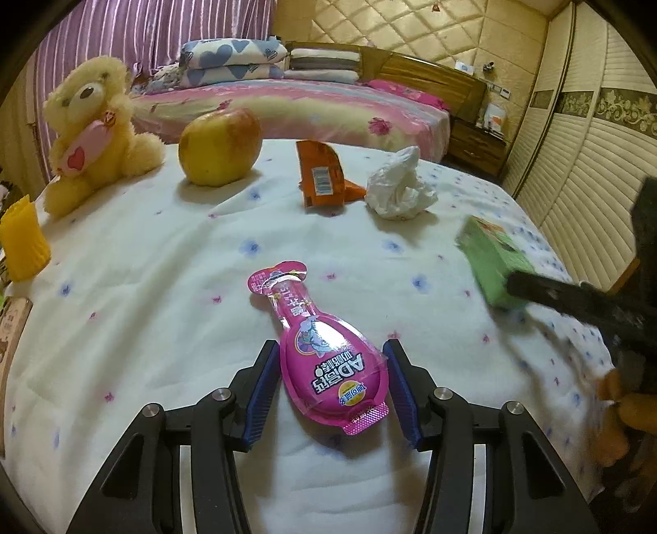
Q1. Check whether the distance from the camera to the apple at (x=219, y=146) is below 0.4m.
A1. Yes.

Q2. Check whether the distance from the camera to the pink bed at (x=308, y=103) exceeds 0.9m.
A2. No.

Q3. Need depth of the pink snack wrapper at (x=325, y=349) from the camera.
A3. 0.108m.

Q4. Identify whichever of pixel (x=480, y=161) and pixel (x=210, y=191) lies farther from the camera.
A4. Pixel (x=480, y=161).

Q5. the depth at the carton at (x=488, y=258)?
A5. 0.172m.

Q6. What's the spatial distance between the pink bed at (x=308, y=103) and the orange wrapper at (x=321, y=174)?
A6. 0.544m.

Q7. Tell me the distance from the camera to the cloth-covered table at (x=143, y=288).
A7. 0.132m.

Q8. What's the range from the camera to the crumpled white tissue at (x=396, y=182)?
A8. 0.198m.

